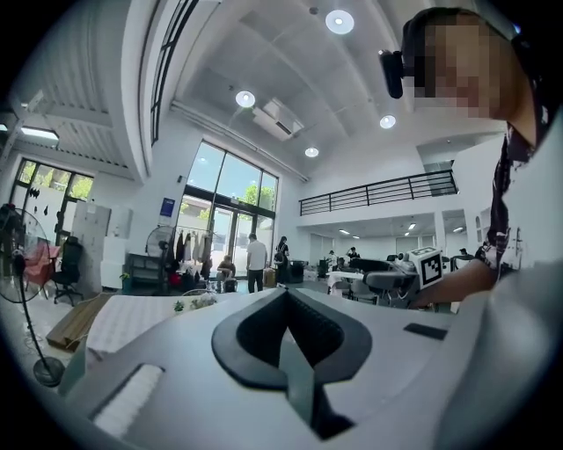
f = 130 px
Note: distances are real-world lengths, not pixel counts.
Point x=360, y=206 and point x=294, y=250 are 3.32 m apart.
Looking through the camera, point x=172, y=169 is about 2.83 m away.
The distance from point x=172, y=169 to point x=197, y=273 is 2.90 m.
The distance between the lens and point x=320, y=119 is 4.28 m.
